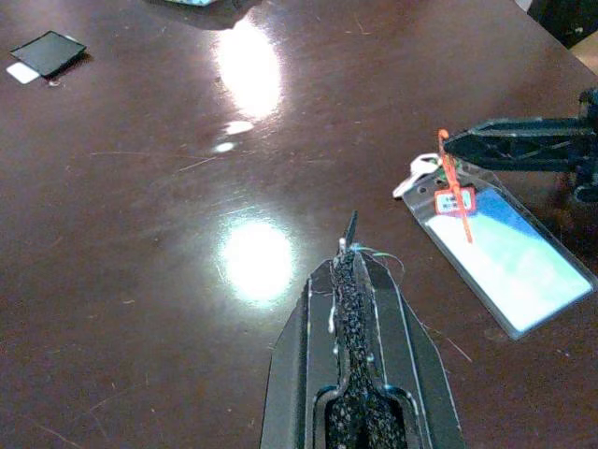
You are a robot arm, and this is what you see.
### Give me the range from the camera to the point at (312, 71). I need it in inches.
14.8 inches.

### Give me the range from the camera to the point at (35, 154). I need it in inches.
13.7 inches.

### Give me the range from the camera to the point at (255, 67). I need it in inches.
15.4 inches.

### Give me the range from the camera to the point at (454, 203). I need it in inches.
10.7 inches.

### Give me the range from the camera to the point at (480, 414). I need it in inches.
7.9 inches.

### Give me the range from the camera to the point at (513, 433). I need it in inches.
7.7 inches.

